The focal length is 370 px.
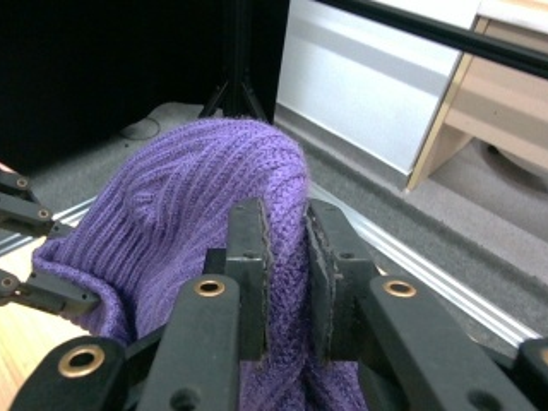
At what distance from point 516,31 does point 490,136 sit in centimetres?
31.7

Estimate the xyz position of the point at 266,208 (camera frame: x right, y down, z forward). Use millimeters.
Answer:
(-2, 1, 102)

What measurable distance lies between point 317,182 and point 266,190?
1450 millimetres

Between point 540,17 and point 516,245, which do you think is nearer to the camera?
point 540,17

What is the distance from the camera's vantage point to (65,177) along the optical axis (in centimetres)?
148.4

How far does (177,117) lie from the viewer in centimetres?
174.9

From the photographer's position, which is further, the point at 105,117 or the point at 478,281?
the point at 105,117

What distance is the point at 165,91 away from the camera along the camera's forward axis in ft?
5.481

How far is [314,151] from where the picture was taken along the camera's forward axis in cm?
169.2

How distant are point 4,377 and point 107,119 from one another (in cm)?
135.5

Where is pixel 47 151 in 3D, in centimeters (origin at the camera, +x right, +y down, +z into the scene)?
(-89.8, -21.4, 140.9)

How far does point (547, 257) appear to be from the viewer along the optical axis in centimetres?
133.3

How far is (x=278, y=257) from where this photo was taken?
92 mm

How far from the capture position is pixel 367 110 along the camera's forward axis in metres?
1.503

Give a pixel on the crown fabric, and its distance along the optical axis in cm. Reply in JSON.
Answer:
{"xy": [285, 249], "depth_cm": 9.3}

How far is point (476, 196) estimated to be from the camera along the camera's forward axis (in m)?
1.538

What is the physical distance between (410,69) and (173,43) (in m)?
0.955

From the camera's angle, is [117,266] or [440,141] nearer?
[117,266]
